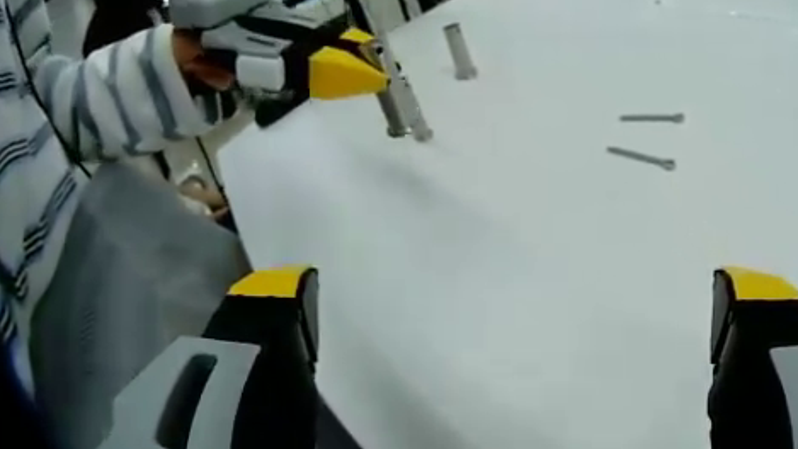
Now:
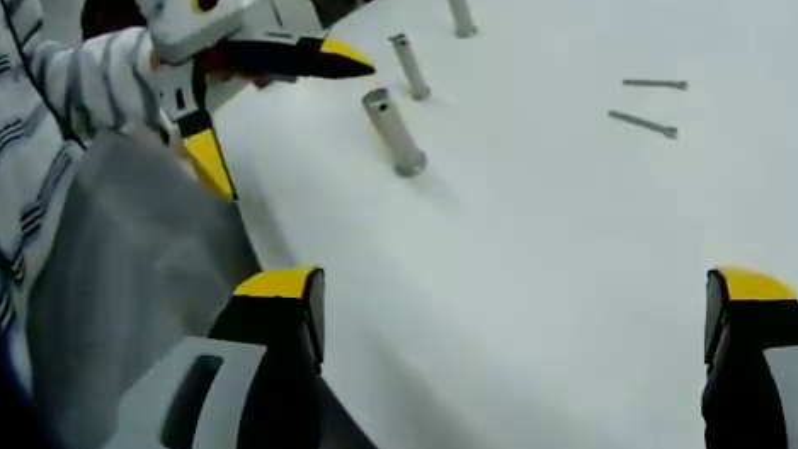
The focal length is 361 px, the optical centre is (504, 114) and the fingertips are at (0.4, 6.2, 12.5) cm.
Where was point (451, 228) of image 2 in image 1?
[456, 262]
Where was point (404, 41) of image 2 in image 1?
[405, 84]
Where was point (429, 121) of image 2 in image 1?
[432, 162]
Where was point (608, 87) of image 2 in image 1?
[605, 123]
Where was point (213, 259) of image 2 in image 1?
[215, 291]
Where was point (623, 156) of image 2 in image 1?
[622, 189]
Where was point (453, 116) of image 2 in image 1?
[455, 157]
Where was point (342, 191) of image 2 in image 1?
[348, 226]
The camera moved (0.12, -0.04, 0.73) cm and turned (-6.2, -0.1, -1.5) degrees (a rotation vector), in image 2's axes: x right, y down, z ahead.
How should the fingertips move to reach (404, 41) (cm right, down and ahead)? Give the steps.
Same point in image 1: (405, 84)
Lens distortion: small
With the camera's turn undone = (405, 84) rotated by (6.2, 0.1, 1.5) degrees = (406, 42)
Disparity in x = 406 - 404 = 2 px, too small to triangulate
Depth by eye: about 29.5 cm
Right of the camera: about -8.5 cm
Down from the camera: about -6.2 cm
Offset = (right, down, depth) - fingertips = (-8.5, -6.2, 29.5) - (0.4, 6.2, 12.5) = (-8.9, -12.4, 17.0) cm
If I closed now, would that point be between the fingertips? no
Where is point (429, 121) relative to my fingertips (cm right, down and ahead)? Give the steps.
Same point in image 1: (432, 162)
Lens distortion: small
With the camera's turn undone = (432, 162) rotated by (6.2, 0.1, 1.5) degrees = (433, 121)
Disparity in x = 433 - 429 = 4 px, too small to triangulate
Depth by eye: about 29.9 cm
Right of the camera = (x - centre x) * depth / focal length = (429 - 504) * 29.9 / 361 = -6.2 cm
Down from the camera = (y - centre y) * depth / focal length = (121 - 114) * 29.9 / 361 = 0.6 cm
Offset = (right, down, depth) - fingertips = (-6.2, 0.6, 29.9) - (0.4, 6.2, 12.5) = (-6.6, -5.6, 17.4) cm
If I closed now, would that point be between the fingertips? no
